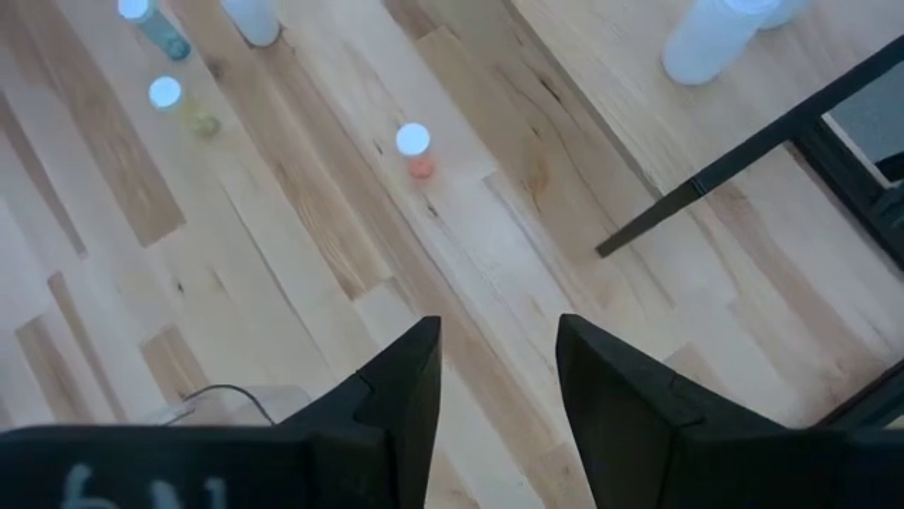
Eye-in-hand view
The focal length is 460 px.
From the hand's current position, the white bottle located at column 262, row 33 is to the left.
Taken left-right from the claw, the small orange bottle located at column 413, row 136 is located 1.7 inches left.
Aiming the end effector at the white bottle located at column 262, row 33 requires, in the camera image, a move up.
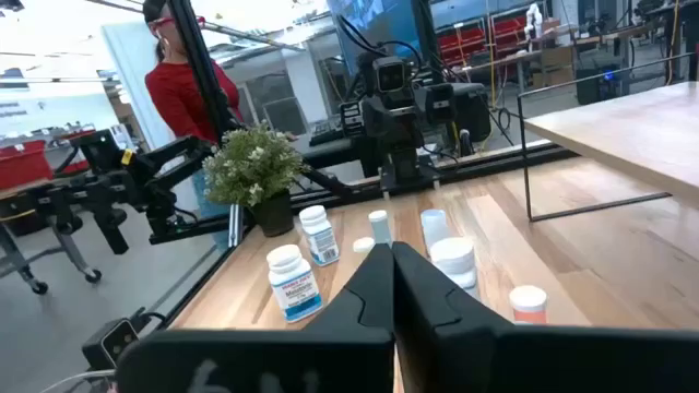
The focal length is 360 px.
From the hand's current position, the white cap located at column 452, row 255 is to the right.
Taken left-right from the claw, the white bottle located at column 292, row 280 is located 3.2 inches left.
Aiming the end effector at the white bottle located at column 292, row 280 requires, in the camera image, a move down.
